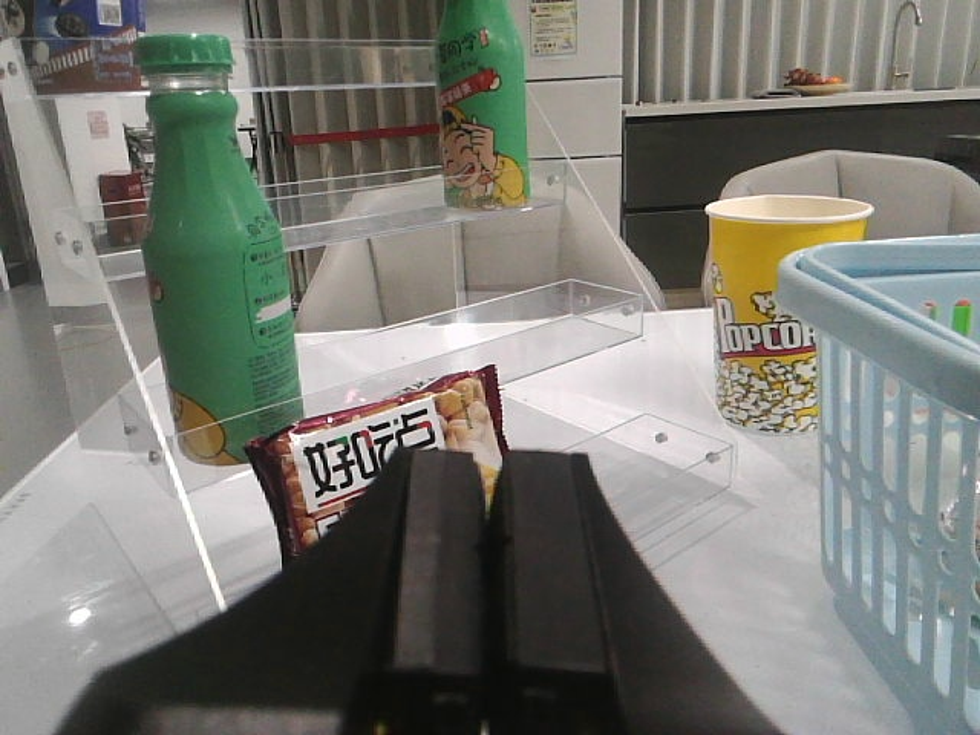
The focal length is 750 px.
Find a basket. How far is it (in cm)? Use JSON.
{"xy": [899, 375], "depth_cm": 26.5}
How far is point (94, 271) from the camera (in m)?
0.365
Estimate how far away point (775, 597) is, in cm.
41.4
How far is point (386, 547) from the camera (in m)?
0.086
